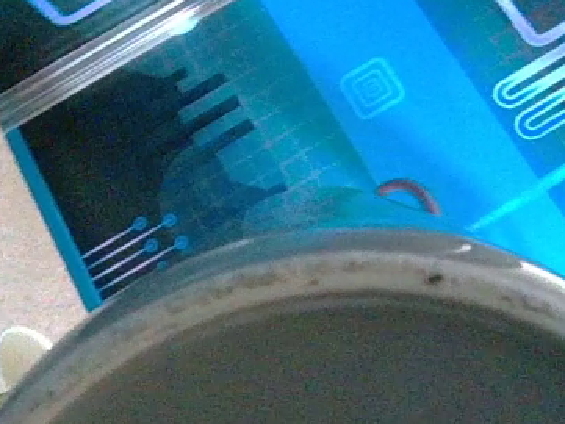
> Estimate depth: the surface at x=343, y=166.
About 0.846 meters.
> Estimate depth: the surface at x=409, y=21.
About 0.861 meters.
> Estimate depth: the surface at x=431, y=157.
About 0.823 meters.
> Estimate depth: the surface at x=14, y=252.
About 0.718 meters.
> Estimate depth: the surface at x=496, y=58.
About 0.827 meters.
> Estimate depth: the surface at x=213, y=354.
About 0.054 meters.
